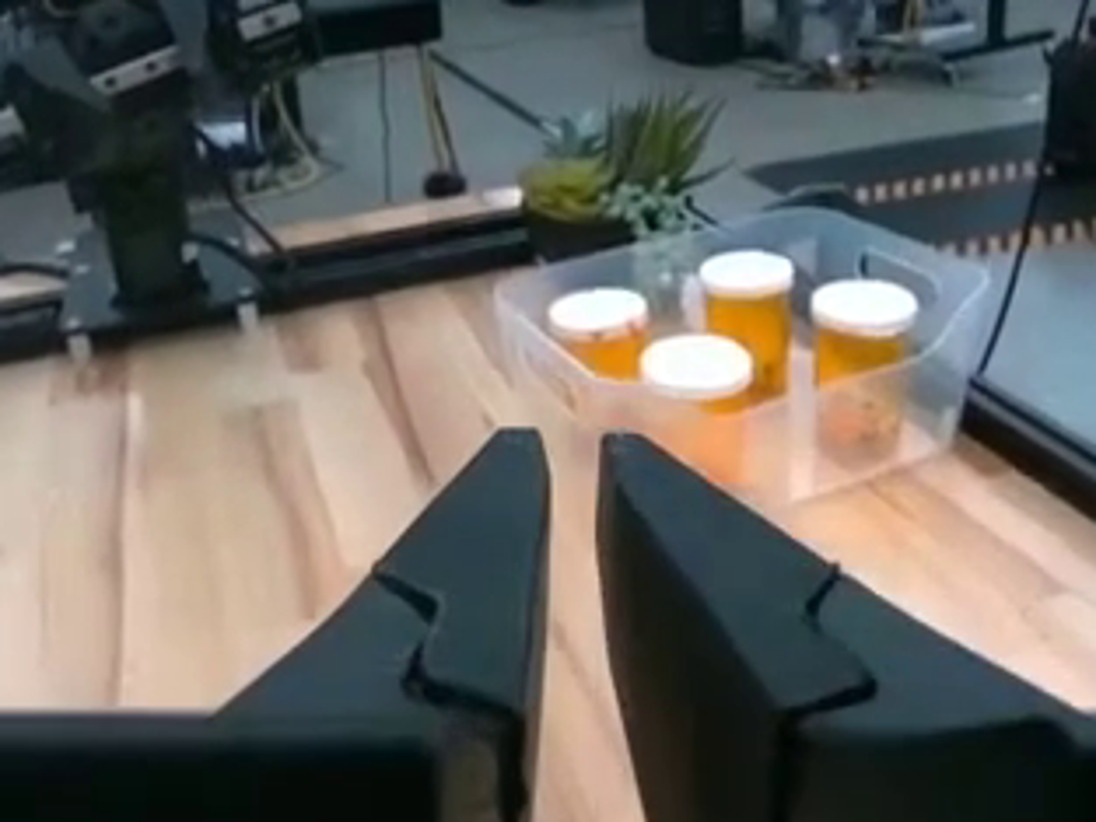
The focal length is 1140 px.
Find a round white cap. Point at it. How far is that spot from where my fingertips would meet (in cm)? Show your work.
Where the fingertips would meet: at (584, 473), depth ≈ 10.9 cm
Round white cap: at (597, 313), depth ≈ 52.6 cm
Forward = object depth - fingertip depth = 52.6 - 10.9 = 41.7 cm
Right of the fingertips ≈ 4.6 cm
Down from the fingertips ≈ -0.3 cm
Distance = √(forward² + right² + down²) = √(41.7² + 4.6² + (-0.3)²) = 42.0 cm
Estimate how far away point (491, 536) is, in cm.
8.0
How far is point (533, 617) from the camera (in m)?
0.073
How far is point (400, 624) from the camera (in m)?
0.067
